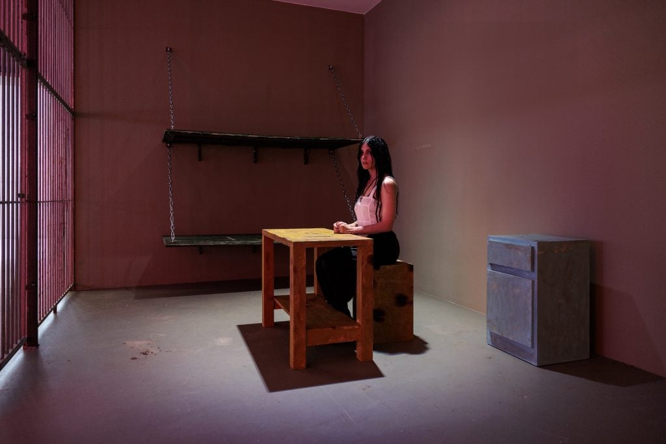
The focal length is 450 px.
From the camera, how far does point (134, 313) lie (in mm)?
4047

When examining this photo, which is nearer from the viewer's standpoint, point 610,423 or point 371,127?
point 610,423

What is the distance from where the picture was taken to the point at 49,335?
336 centimetres

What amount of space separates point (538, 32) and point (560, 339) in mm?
2263

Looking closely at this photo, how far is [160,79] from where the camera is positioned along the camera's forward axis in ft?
17.4

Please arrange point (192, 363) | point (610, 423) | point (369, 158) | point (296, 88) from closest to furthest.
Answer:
point (610, 423) < point (192, 363) < point (369, 158) < point (296, 88)

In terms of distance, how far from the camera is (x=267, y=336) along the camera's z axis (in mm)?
3410

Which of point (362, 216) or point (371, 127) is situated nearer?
point (362, 216)

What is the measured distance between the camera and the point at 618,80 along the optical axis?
9.34ft

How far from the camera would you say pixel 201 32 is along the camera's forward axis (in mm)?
5461

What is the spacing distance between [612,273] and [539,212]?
2.32 ft

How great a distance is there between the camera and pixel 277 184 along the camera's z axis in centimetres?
582

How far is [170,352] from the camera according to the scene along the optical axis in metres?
3.04

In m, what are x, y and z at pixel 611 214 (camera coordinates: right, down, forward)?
(1.78, -0.05, 2.90)

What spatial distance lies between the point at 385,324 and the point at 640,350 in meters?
1.58

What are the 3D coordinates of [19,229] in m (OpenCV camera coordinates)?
(-2.01, 0.05, 2.89)

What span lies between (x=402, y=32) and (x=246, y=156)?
239cm

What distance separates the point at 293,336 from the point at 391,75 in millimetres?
3931

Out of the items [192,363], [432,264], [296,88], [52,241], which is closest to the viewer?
[192,363]

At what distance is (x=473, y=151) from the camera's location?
420 cm

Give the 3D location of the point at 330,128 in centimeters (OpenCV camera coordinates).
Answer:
(-4, -126, 611)

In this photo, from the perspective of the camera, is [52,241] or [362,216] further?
[52,241]

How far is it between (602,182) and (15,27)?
386 cm
